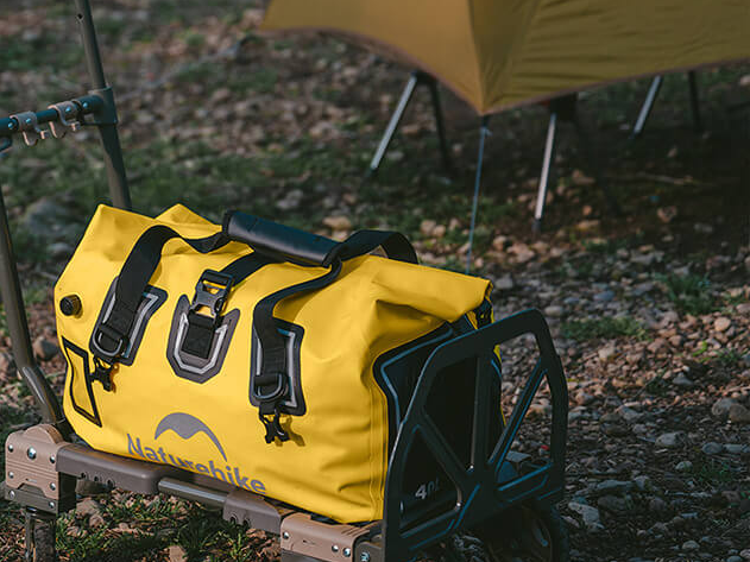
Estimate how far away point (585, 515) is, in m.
3.971
